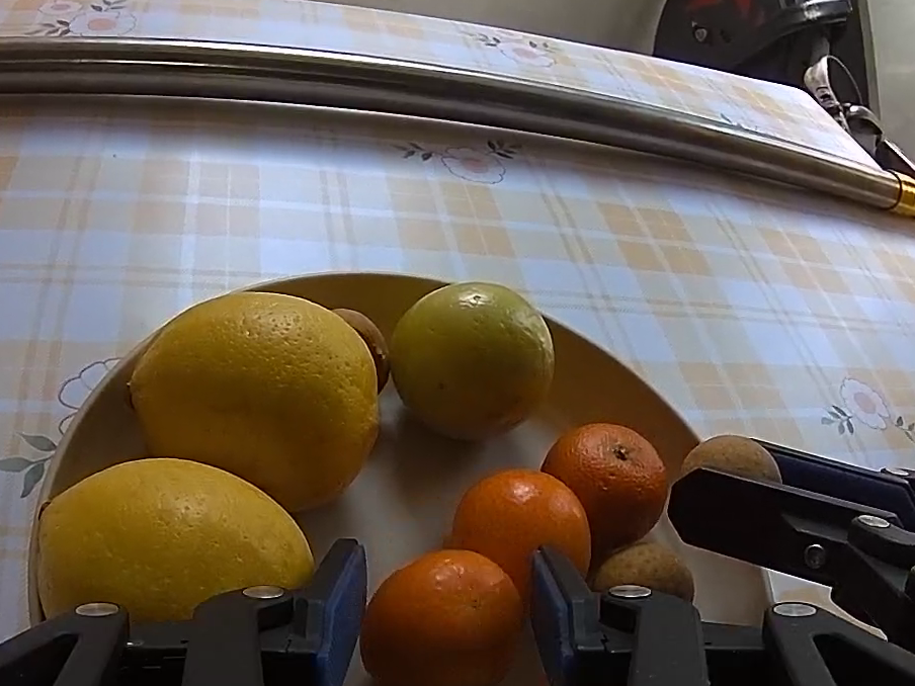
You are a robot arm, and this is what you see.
Suppose the long metal pole at (357, 71) and the mandarin at (443, 642) were aligned directly in front of the lens, one behind the other. Which would hide the other, the long metal pole at (357, 71) or the mandarin at (443, 642)?
the mandarin
A scanner reads this picture one horizontal line at a time, beginning with the bottom line. Which of the mandarin at (443, 642) or the yellow-green citrus at (474, 359) does it reach first?
the mandarin
